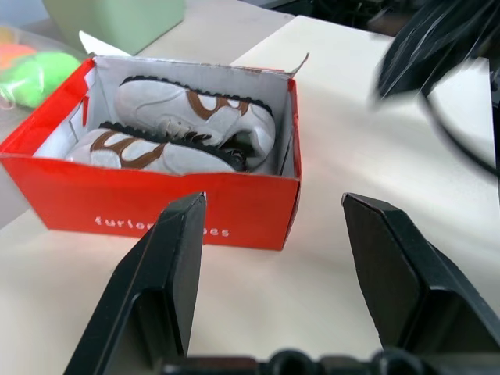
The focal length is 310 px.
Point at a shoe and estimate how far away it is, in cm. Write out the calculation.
Location: (151, 105)
Endpoints: (118, 87), (273, 141)
Size in the image = √((273 - 118)² + (141 - 87)²) = 164 px
Real size ≈ 14.4 cm
Distance from the camera = focal length · real size / size in the image = 310 · 14.4 / 164 = 27.2 cm
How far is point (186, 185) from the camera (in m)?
0.191
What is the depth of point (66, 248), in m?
0.233
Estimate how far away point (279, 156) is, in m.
0.281
